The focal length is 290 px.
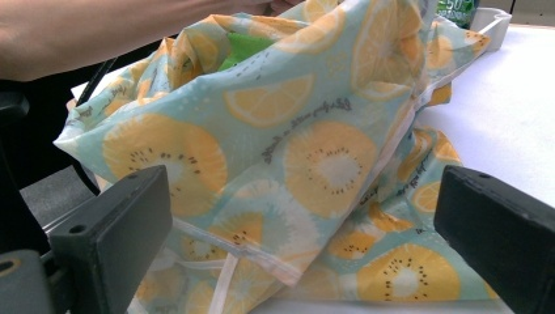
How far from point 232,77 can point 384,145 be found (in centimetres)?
8.3

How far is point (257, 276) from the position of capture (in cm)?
13.8

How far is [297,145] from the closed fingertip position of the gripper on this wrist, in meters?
0.016

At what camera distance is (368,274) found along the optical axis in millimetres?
150

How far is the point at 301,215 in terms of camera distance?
12.4 centimetres

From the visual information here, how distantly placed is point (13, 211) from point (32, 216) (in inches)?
1.28

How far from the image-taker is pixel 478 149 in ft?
0.747

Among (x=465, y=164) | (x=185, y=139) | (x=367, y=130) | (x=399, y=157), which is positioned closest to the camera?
(x=185, y=139)

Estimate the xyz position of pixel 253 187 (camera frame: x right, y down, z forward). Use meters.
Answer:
(-0.010, 0.013, 0.119)

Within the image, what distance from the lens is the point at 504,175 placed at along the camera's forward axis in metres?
0.205

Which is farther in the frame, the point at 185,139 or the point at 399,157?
the point at 399,157

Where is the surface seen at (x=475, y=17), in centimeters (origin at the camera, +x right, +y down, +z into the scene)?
(24.1, -16.9, 34.2)

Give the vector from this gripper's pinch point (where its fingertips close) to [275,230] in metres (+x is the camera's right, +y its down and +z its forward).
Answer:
(-0.009, 0.025, 0.009)

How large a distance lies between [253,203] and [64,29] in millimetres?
307

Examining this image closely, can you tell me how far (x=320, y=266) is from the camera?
0.160 meters

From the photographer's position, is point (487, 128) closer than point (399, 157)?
No

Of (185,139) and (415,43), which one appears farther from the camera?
(415,43)

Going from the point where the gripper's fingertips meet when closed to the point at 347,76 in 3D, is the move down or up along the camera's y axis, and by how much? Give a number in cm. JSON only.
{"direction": "up", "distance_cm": 4.1}

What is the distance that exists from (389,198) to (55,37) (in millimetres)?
353

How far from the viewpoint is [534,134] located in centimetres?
22.8

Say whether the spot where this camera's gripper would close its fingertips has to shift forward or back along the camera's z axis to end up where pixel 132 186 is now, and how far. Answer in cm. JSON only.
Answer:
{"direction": "back", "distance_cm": 3.9}

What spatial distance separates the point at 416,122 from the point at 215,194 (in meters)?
0.223

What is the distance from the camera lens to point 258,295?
0.144 metres

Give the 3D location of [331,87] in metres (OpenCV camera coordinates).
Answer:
(0.023, -0.030, 0.121)

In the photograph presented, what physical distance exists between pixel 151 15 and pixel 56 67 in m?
0.124

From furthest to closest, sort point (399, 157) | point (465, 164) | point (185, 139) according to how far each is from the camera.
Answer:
point (465, 164)
point (399, 157)
point (185, 139)

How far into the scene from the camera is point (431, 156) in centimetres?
20.8
